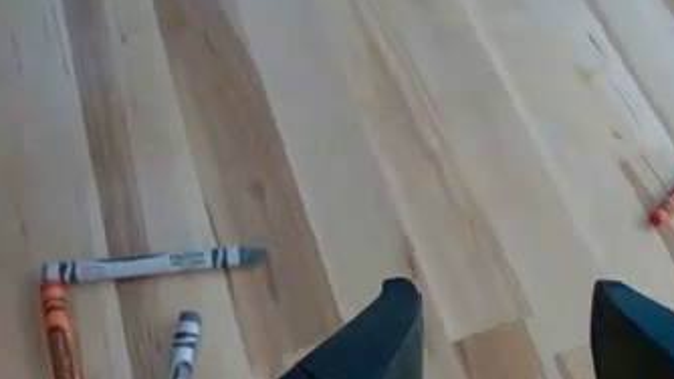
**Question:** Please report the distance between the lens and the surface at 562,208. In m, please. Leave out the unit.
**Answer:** 0.338

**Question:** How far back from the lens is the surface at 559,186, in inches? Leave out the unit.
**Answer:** 13.6

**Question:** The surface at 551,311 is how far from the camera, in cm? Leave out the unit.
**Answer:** 30.8

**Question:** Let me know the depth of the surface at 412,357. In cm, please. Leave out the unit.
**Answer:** 8.4

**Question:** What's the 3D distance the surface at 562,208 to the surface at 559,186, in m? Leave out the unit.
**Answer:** 0.014

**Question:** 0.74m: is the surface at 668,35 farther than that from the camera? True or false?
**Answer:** false

